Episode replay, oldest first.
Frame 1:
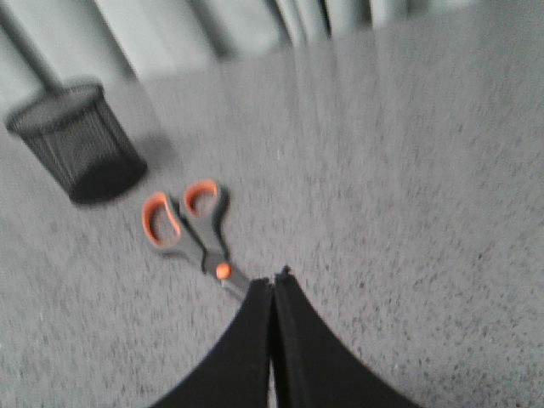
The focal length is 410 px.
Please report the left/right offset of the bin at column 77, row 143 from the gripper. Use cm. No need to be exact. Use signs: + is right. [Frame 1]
-17
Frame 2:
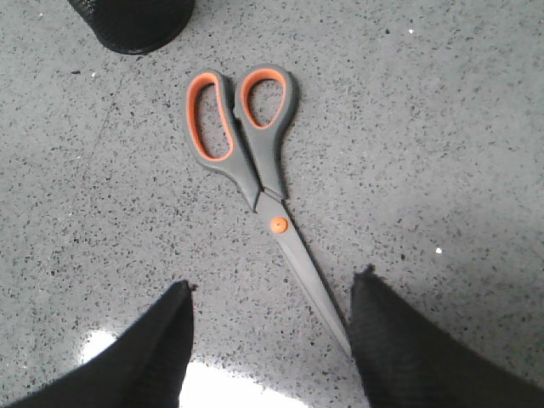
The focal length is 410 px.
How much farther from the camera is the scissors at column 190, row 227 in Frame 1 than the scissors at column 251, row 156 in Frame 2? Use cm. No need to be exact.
7
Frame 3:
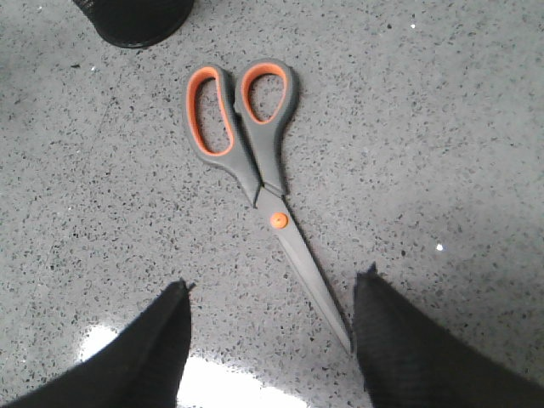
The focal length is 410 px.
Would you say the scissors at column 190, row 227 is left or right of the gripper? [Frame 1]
left
